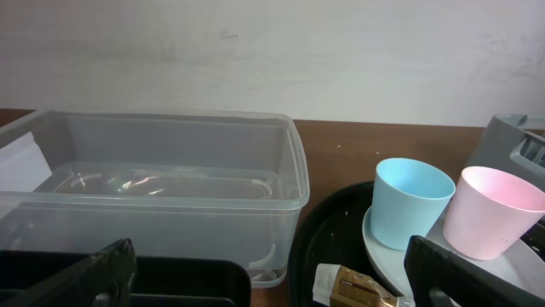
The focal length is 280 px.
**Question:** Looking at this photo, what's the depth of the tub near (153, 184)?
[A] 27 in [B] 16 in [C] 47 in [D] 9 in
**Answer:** [B] 16 in

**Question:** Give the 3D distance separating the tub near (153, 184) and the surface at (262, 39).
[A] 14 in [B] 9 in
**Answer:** [A] 14 in

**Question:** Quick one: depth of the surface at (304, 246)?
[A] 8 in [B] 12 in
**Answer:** [B] 12 in

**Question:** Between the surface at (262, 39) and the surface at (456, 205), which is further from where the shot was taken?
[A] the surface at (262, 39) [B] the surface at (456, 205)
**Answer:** [A] the surface at (262, 39)

